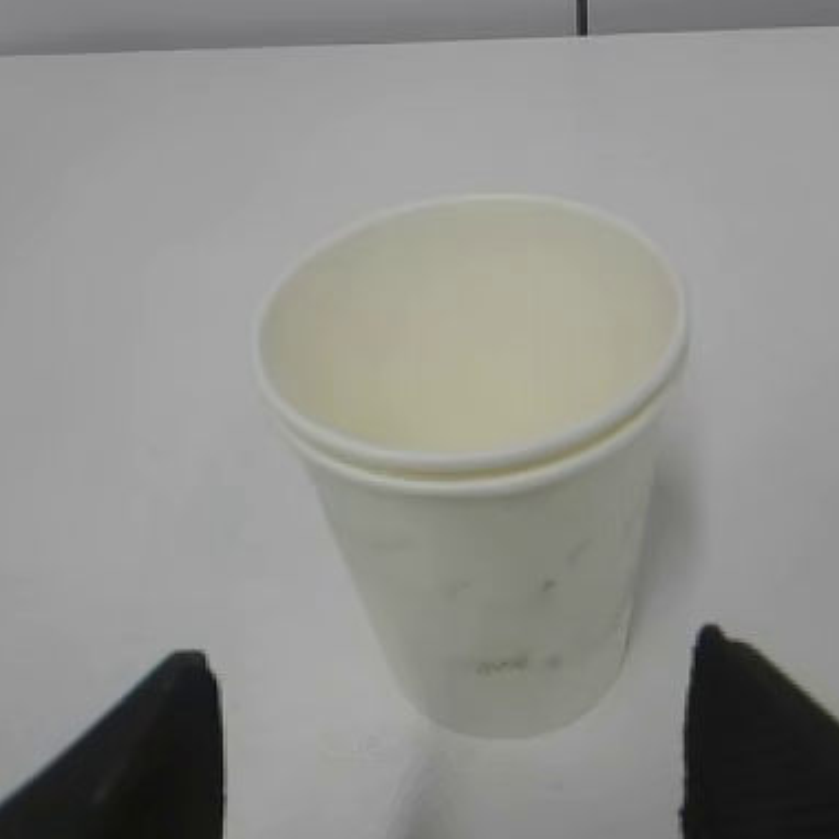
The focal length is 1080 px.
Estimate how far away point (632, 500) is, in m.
0.18
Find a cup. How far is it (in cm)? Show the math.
Position in the image: (469, 356)
Opposite edges: (401, 686), (500, 197)
Apparent span = √((500 − 401)² + (686 − 197)²) = 499 px
Actual span ≈ 9.8 cm
Distance from the camera = focal length × actual span / apparent span = 1080 × 9.8 / 499 = 21.2 cm
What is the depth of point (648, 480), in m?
0.19
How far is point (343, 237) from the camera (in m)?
0.20
